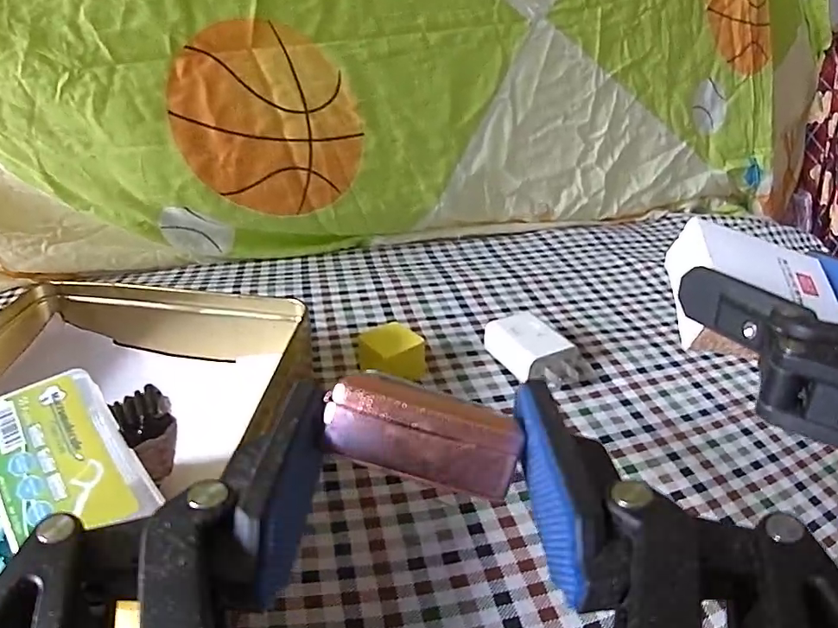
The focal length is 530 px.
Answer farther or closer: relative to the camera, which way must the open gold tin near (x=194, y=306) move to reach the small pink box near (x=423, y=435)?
closer

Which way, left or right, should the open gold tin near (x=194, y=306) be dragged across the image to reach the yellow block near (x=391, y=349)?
right

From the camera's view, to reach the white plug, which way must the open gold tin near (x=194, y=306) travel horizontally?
right

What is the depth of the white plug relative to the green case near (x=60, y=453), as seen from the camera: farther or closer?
farther

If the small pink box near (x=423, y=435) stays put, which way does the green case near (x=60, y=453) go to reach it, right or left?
right

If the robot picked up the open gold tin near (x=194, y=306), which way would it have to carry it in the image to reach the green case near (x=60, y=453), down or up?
down

